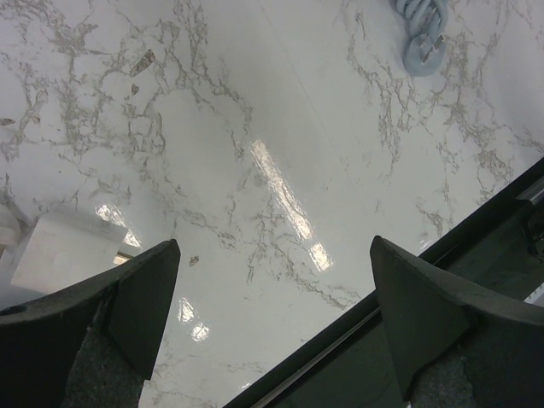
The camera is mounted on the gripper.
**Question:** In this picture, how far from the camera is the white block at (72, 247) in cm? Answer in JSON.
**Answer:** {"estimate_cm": 23.8}

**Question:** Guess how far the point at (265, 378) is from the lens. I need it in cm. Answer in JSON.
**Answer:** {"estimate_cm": 33.3}

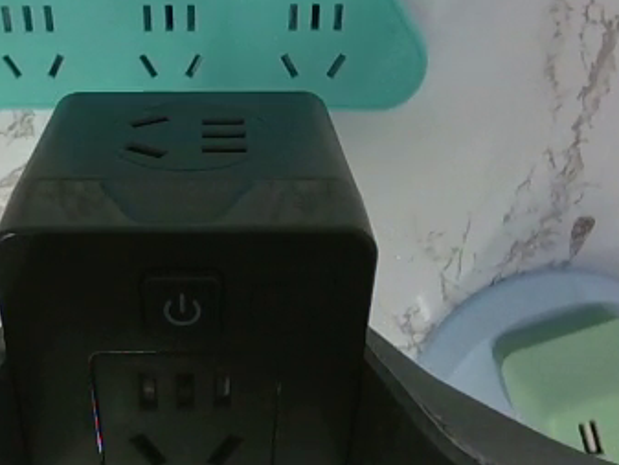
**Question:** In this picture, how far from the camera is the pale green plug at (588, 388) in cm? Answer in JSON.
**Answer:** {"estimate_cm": 21.2}

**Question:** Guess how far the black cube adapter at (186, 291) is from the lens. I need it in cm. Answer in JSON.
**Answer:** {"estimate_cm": 10.6}

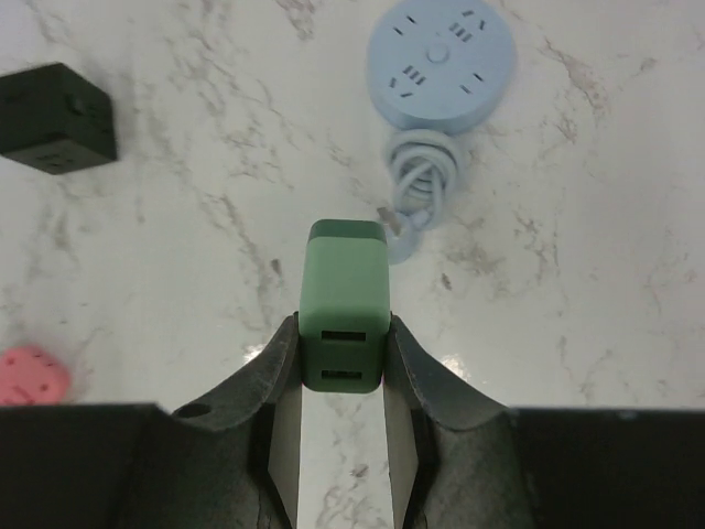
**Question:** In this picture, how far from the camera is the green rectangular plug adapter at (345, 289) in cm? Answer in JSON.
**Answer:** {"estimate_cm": 12.6}

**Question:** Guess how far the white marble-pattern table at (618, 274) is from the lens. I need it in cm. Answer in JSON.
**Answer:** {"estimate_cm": 30.4}

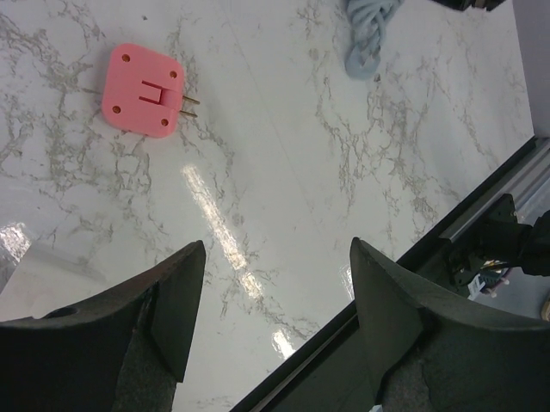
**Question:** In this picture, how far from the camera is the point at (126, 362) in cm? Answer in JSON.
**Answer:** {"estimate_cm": 7.4}

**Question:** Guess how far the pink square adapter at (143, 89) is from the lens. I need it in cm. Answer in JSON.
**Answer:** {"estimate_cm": 26.3}

